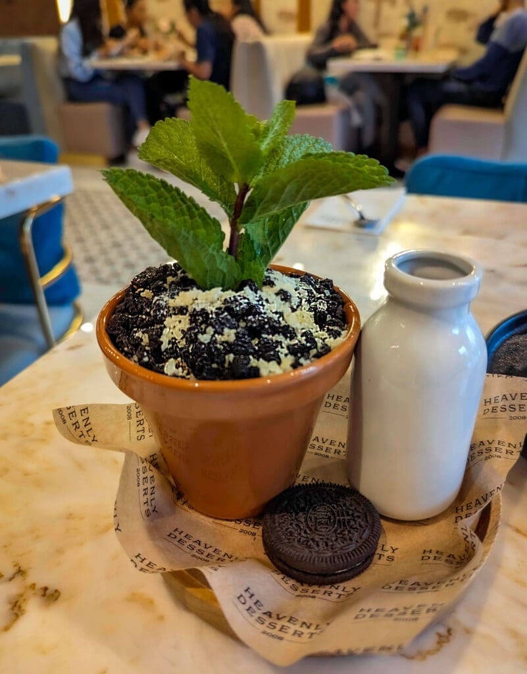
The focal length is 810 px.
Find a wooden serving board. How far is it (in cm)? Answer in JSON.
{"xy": [217, 619], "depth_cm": 30.0}
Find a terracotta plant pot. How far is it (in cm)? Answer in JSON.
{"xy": [230, 422], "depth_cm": 29.7}
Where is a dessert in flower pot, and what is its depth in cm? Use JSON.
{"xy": [228, 301], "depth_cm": 30.5}
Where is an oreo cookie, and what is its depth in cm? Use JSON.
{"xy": [322, 532], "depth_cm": 31.3}
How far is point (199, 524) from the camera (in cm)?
33.7
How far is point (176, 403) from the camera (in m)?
0.292
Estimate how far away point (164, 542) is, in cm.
32.3
